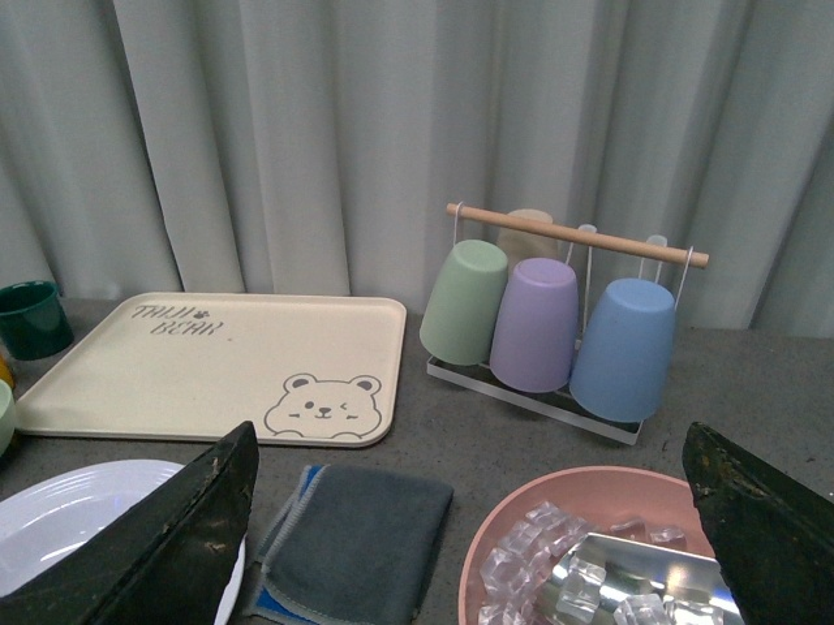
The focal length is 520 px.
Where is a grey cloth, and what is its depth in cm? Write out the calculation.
Pixel: (345, 554)
Opposite edges: (269, 533), (431, 566)
Span in the image = sqrt((431 - 269)^2 + (566 - 533)^2) = 165 px
Physical span: about 12.5 cm
Depth = focal length * physical span / span in the image = 520 * 12.5 / 165 = 39.4 cm
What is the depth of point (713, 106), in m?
0.566
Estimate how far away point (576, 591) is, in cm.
28.7
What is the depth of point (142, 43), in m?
0.518
